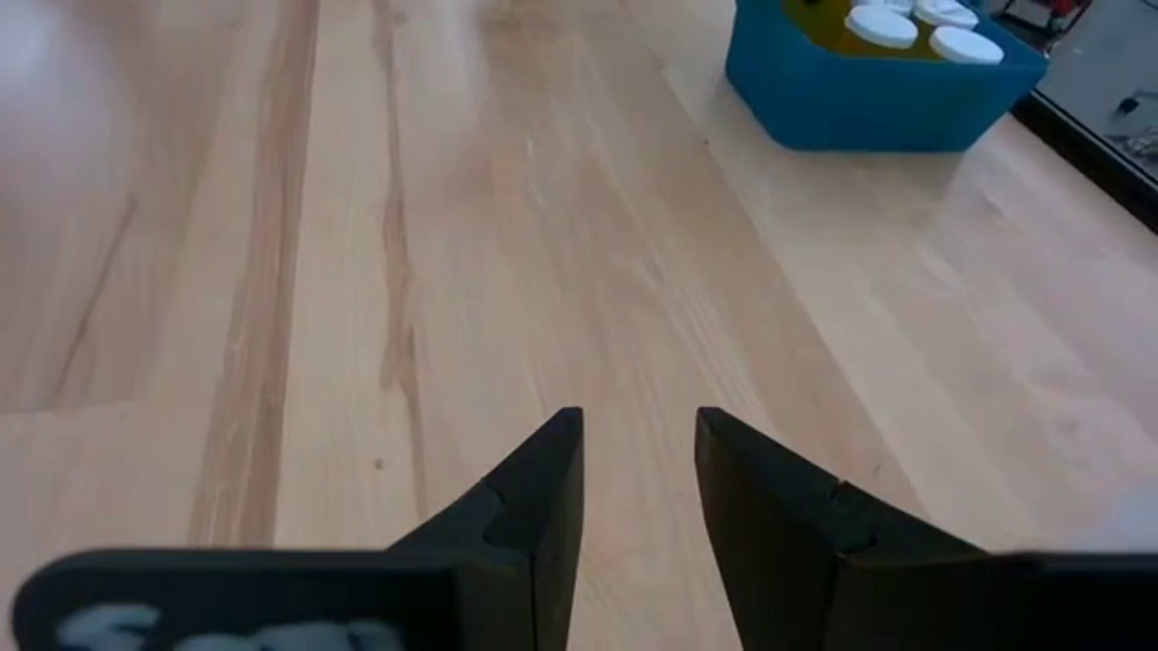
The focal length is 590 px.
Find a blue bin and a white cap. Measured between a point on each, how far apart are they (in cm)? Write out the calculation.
Blue bin: at (829, 100), depth ≈ 35.3 cm
White cap: at (959, 44), depth ≈ 37.0 cm
Gap in the image plane ≈ 10.1 cm
Depth gap = 37.0 − 35.3 = 1.7 cm
Total distance = √(gap in the image plane² + depth gap²) = √(10.1² + 1.7²) = 10.2 cm
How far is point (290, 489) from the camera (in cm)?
19.2
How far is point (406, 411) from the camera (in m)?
0.22
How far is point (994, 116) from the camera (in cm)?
39.6
